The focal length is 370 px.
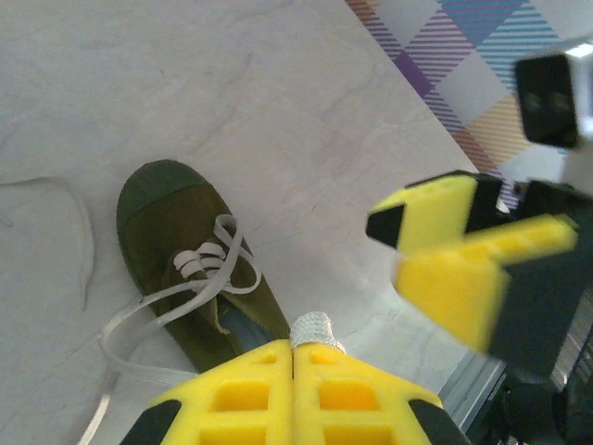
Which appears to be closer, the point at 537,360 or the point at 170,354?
the point at 537,360

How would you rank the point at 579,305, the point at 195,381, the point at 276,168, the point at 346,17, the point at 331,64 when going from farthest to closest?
1. the point at 346,17
2. the point at 331,64
3. the point at 276,168
4. the point at 579,305
5. the point at 195,381

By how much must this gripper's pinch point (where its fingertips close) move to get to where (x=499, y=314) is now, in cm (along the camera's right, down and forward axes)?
(7.0, -0.4, 2.9)

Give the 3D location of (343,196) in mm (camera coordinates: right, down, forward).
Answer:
(63, -34, 443)

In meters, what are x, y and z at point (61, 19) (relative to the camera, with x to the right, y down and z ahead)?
(-0.242, -0.214, 0.379)

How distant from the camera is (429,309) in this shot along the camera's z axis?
0.449 feet

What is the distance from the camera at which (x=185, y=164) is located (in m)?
0.38

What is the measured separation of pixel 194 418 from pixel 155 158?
341 mm

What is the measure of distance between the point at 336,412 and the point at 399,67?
712 millimetres

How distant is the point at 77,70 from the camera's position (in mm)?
365

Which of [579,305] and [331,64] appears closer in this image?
[579,305]

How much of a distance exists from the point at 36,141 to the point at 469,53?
60.3 cm

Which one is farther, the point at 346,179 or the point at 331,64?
the point at 331,64

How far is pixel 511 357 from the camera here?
0.13 metres

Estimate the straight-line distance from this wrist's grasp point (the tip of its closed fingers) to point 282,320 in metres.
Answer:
0.22

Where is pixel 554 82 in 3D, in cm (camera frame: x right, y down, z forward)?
(11.5, -6.1, 15.7)

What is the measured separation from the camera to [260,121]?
43.5cm

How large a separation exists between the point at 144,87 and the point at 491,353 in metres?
0.40

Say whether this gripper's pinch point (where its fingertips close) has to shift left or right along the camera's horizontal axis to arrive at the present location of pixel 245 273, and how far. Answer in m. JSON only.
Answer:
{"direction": "left", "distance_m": 0.039}

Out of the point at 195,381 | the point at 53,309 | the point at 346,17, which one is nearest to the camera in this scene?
the point at 195,381

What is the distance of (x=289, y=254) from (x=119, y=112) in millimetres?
225

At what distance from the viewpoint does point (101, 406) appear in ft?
0.89

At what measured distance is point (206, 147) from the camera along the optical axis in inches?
15.41

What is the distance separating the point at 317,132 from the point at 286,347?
40.9 centimetres

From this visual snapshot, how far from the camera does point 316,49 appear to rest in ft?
1.73

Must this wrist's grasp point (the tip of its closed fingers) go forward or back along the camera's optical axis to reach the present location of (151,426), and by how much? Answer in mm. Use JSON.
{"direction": "back", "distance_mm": 36}

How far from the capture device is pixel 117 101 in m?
0.37
